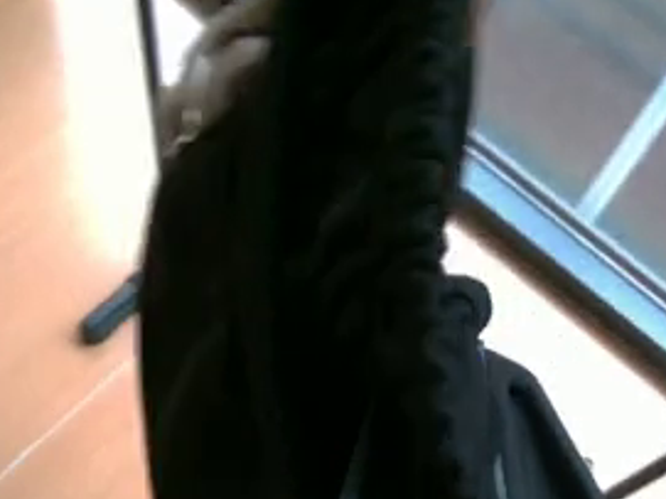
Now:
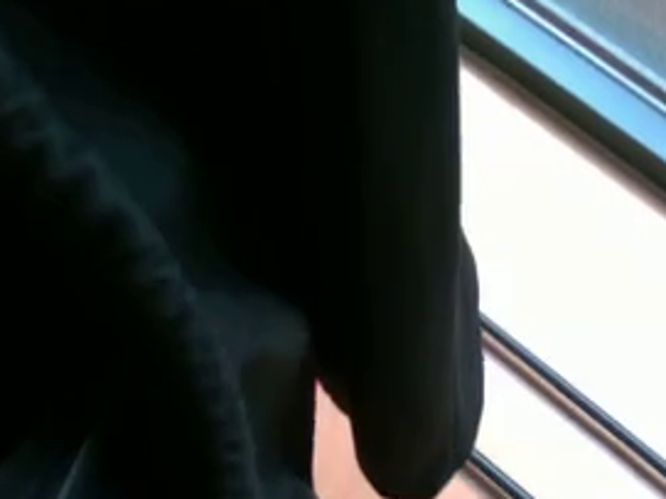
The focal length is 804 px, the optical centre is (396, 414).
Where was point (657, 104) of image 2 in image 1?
[509, 180]
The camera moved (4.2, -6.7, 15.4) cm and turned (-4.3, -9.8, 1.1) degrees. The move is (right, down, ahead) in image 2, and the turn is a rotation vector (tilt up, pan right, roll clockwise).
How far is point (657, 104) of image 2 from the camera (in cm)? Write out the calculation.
In image 1: (509, 180)
Lens distortion: small
With the camera's turn undone = (509, 180) rotated by (4.3, 9.8, -1.1) degrees = (654, 98)
Parallax in y = 98 − 104 = -6 px, too small to triangulate
Estimated depth ≈ 121.2 cm
